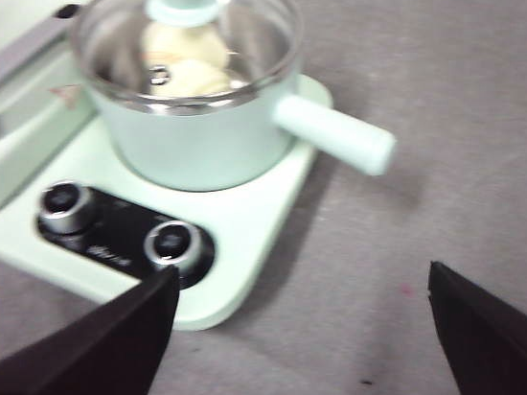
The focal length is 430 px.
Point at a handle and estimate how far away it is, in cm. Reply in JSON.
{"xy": [333, 133], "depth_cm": 28.2}
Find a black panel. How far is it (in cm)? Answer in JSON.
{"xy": [114, 234], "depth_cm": 29.9}
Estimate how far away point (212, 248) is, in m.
0.29
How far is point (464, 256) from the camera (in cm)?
36.3
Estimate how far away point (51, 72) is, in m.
0.34
